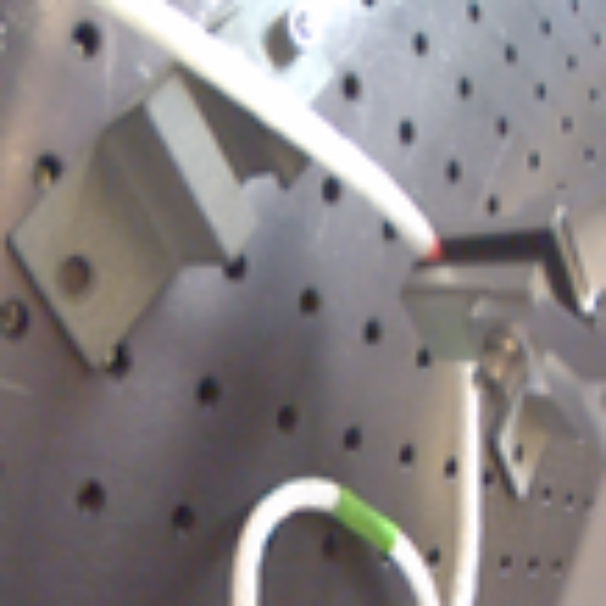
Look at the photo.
Q1. Please determine whether point <336, 297> is closer to the camera than the fixture at <152, 191>. Write 'missing' for anything that's not in the picture.
A1. no

